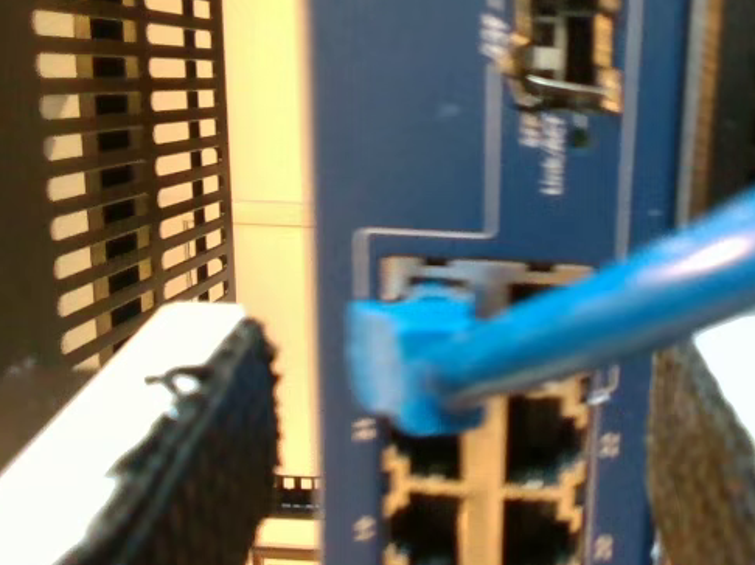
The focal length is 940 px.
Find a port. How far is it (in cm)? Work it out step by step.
Location: (556, 64)
Opposite edges: (513, 40), (612, 40)
Apparent span = 612 - 513 = 99 px
True span ≈ 1.1 cm
Distance from the camera = focal length * true span / apparent span = 940 * 1.1 / 99 = 10.4 cm
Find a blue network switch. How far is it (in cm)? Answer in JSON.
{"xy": [477, 180], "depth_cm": 11.1}
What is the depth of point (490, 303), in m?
0.12
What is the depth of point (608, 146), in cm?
10.8
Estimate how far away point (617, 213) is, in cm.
11.0
